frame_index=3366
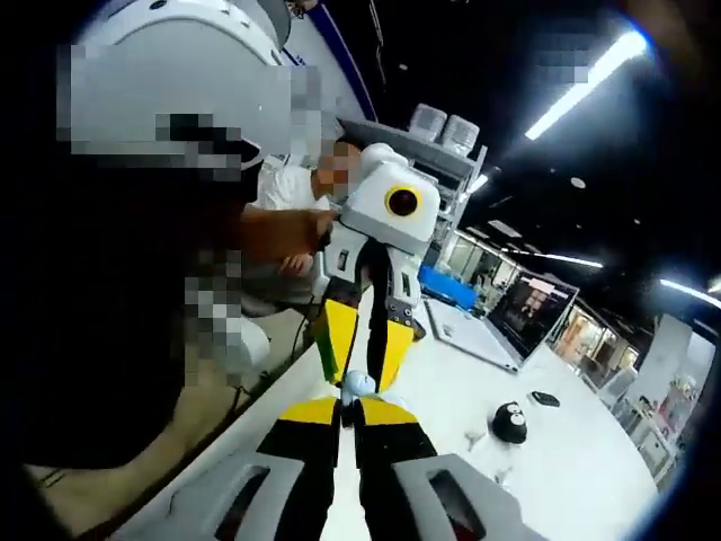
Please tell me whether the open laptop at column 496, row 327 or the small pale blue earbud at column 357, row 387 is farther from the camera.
The open laptop is deeper.
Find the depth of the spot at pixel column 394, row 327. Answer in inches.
6.0 inches from the camera.
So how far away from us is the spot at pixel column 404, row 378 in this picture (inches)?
The depth is 11.7 inches.
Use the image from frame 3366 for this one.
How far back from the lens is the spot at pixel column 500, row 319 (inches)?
I'd say 25.7 inches.
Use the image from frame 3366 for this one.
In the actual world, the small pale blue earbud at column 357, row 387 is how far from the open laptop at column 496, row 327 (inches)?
approx 27.9 inches
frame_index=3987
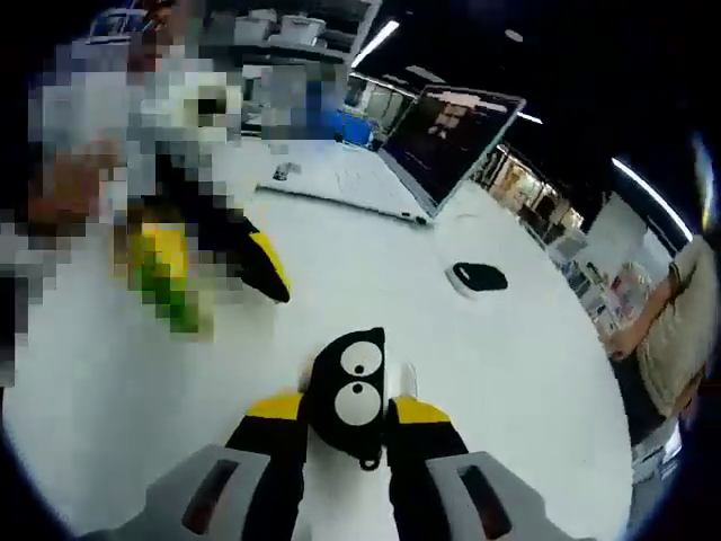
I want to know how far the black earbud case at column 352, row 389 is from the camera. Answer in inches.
4.1 inches from the camera.
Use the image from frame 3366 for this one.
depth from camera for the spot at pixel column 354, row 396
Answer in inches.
Looks like 4.6 inches.
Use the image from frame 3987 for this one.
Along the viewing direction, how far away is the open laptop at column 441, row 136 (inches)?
About 13.4 inches.
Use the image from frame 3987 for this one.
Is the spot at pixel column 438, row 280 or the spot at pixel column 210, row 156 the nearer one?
It's the spot at pixel column 438, row 280.
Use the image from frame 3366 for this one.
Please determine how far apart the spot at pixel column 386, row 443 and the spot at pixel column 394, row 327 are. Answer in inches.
Straight line: 3.5 inches.
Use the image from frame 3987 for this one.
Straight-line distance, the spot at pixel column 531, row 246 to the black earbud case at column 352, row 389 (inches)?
~33.2 inches
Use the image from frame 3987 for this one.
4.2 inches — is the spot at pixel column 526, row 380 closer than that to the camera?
Nope
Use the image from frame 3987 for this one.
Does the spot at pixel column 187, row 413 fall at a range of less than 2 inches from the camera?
Nope
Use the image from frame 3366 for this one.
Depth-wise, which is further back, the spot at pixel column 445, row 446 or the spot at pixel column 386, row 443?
My answer is the spot at pixel column 445, row 446.
